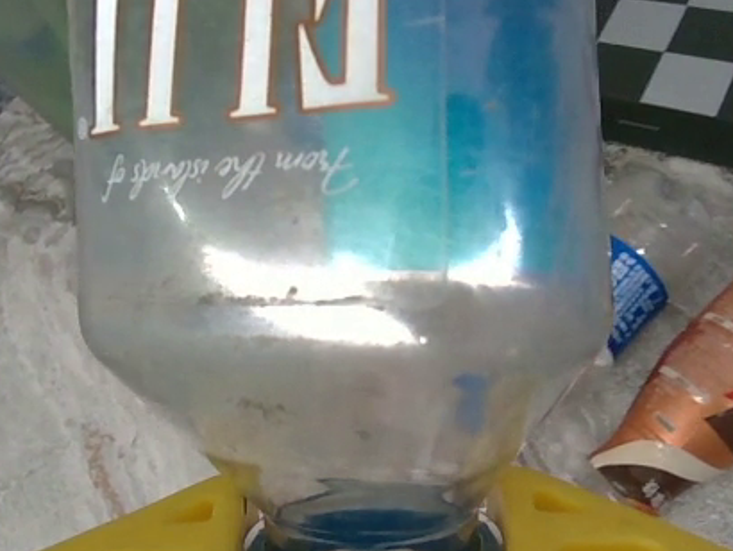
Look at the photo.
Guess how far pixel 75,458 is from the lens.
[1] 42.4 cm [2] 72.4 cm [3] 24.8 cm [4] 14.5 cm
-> 1
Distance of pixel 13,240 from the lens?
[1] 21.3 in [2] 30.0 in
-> 1
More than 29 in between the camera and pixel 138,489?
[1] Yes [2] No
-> 2
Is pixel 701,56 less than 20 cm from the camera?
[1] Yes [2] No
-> 2
